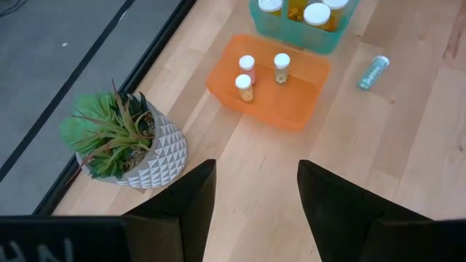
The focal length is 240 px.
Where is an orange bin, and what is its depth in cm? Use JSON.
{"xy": [291, 109], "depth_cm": 44.0}
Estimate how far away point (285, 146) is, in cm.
41.9
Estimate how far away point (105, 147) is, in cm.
28.6
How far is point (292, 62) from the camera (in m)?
0.43
